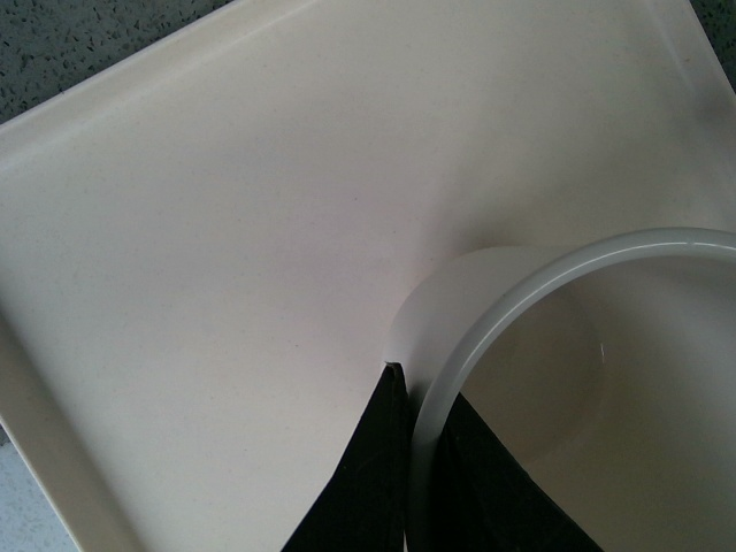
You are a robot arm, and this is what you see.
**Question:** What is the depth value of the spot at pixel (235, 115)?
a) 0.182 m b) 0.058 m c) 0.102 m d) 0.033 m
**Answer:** a

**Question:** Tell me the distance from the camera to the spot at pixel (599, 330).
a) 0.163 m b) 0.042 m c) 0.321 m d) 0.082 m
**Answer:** a

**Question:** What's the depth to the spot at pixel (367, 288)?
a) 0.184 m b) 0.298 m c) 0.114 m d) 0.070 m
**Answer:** a

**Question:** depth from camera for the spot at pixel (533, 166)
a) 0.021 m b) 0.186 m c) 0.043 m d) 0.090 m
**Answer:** b

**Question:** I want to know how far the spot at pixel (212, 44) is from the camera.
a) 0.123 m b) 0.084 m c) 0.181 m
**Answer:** c

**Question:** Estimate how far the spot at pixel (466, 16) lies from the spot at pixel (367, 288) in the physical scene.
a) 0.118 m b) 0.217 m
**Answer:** a

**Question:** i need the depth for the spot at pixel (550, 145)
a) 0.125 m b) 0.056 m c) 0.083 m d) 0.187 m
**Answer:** d

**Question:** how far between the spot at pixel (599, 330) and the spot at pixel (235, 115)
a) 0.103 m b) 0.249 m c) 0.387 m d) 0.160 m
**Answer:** d

